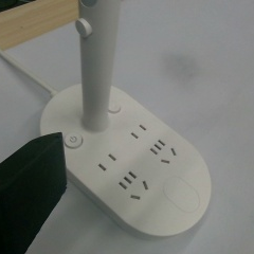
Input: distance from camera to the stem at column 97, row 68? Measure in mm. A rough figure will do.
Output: 151
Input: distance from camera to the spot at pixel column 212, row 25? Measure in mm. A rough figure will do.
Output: 380
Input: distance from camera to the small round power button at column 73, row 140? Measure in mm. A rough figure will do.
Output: 211
